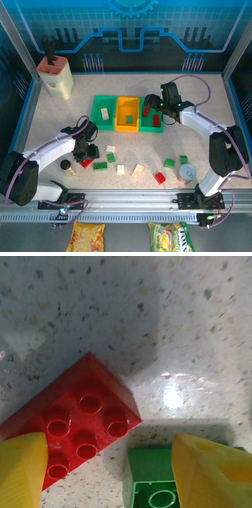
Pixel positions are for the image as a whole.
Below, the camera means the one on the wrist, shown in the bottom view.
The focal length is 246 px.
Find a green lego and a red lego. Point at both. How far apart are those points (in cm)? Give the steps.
Green lego: at (153, 483), depth ≈ 11.7 cm
Red lego: at (70, 422), depth ≈ 9.3 cm
Difference in the image plane ≈ 5.1 cm
Depth difference = 11.7 - 9.3 = 2.4 cm
Total distance = √(difference in the image plane² + depth difference²) = √(5.1² + 2.4²) = 5.6 cm
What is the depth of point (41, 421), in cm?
9.3
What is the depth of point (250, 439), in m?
0.13
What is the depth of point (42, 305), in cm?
9.6
